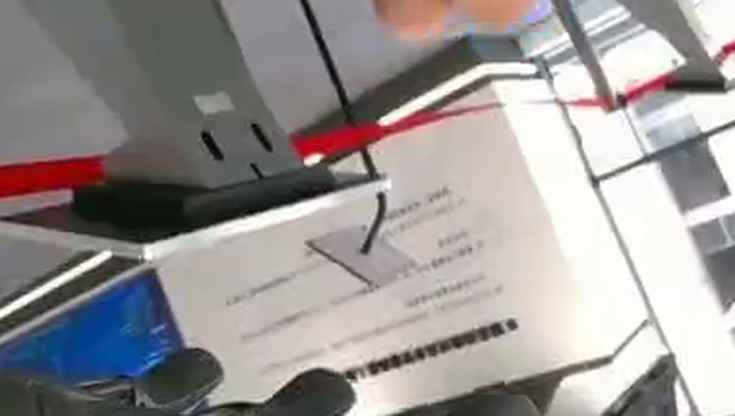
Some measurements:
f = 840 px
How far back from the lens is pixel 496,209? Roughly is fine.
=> 5.3 m
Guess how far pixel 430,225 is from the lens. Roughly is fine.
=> 5.4 m
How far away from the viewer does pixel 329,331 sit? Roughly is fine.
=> 5.7 m
